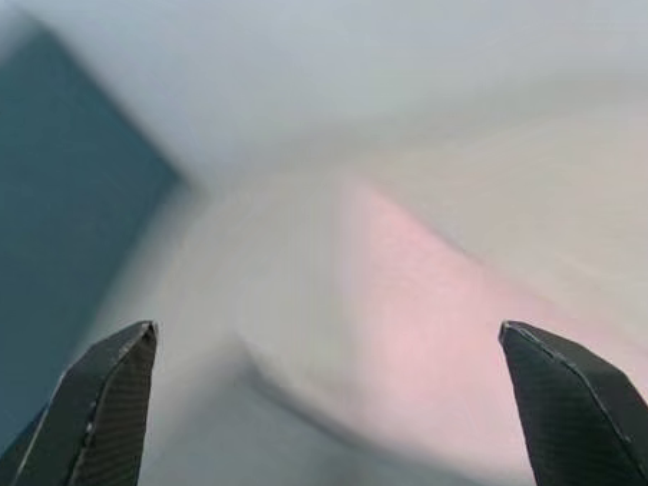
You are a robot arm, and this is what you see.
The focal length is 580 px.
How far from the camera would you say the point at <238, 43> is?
About 829 millimeters.

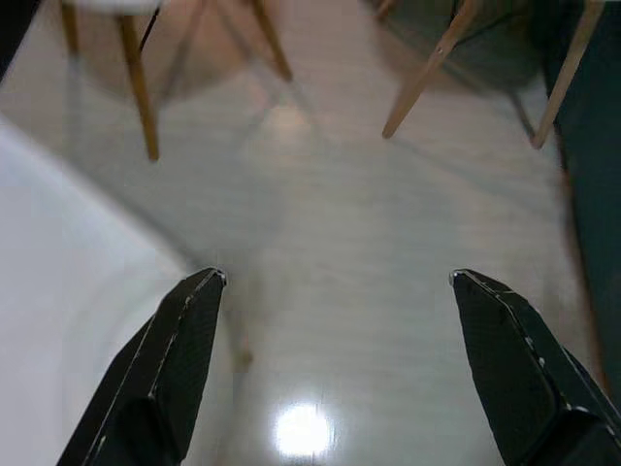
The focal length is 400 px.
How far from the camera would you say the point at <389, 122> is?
About 969 millimeters.

